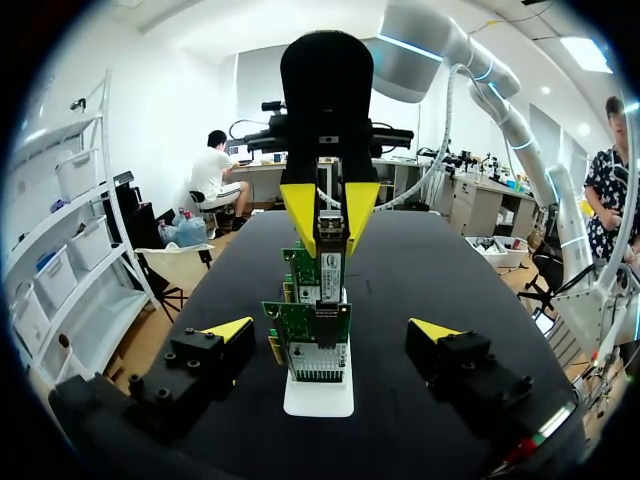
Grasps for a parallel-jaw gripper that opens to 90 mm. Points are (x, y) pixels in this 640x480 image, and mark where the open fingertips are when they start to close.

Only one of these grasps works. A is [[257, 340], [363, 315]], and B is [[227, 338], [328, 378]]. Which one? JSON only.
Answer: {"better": "A", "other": "misses"}

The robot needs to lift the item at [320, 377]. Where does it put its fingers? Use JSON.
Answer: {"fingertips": [[250, 327], [365, 326]]}

